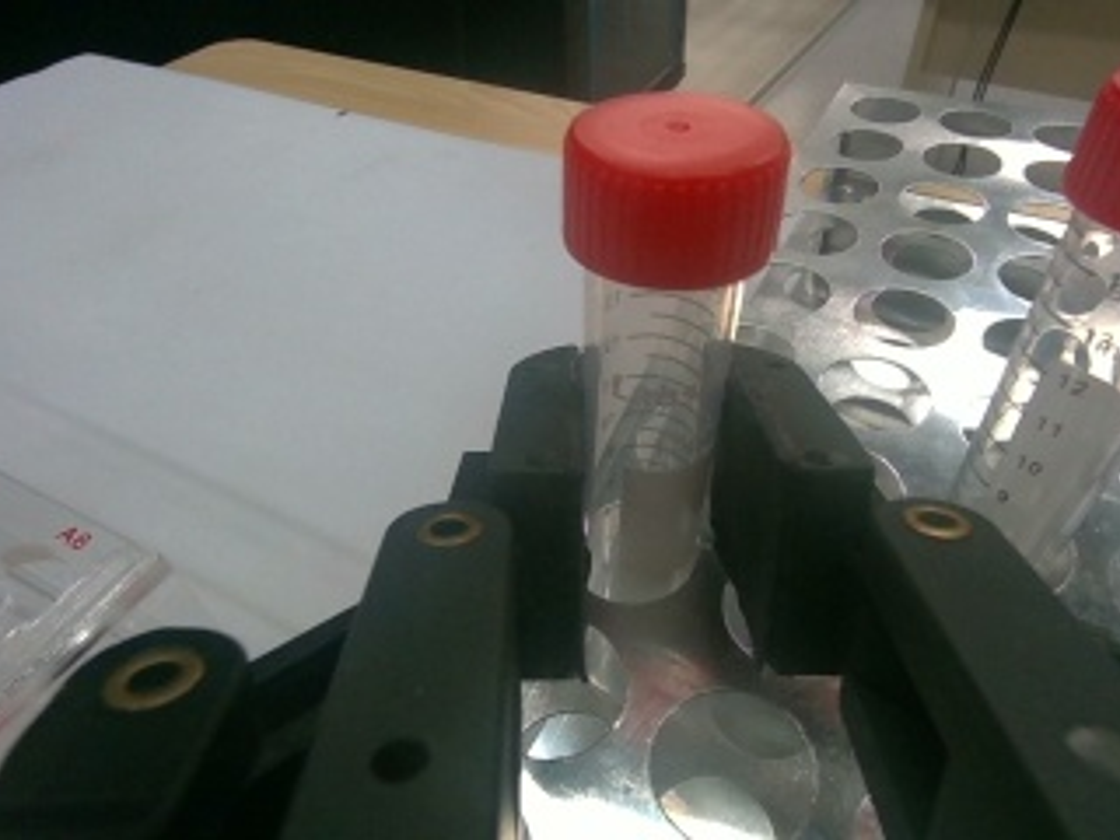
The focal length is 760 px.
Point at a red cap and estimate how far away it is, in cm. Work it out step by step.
Pixel: (673, 155)
Edge pixels: (565, 181), (781, 201)
Size in the image = sqrt((781 - 565)^2 + (201 - 181)^2) = 217 px
True size ≈ 1.9 cm
Depth = focal length * true size / size in the image = 760 * 1.9 / 217 = 6.7 cm
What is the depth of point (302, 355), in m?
0.26
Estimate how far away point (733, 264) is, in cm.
6.6
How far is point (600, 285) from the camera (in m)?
0.07
